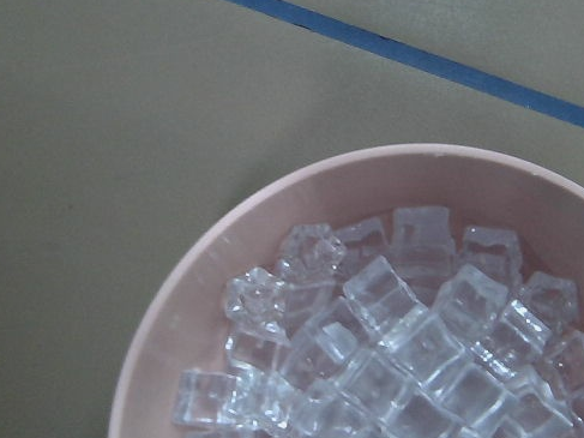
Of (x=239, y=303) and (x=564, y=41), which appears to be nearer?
(x=239, y=303)

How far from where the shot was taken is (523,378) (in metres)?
0.216

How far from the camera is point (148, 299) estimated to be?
280mm

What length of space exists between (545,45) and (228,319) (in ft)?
0.693

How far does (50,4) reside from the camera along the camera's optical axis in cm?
29.9

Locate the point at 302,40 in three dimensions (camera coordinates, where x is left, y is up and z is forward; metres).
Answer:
(-0.006, 0.092, 0.290)

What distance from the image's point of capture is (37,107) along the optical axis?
0.964 ft

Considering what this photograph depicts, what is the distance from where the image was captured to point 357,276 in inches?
8.96

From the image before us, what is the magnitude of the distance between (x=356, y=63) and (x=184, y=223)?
4.76 inches

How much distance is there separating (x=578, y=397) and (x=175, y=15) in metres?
0.262

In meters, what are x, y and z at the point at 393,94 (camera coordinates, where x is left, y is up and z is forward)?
(-0.052, 0.064, 0.284)

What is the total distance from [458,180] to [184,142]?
0.482ft

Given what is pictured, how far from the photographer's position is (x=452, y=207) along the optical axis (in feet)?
0.733

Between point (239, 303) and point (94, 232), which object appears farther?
point (94, 232)

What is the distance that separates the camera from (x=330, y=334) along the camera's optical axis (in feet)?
0.742

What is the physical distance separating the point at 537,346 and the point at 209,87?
19.8 centimetres

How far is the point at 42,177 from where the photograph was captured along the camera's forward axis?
0.951ft

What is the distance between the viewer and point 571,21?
0.283 meters

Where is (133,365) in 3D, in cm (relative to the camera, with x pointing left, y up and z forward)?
(5.1, -4.7, 18.0)

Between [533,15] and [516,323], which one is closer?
[516,323]

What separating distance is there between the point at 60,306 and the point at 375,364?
163mm
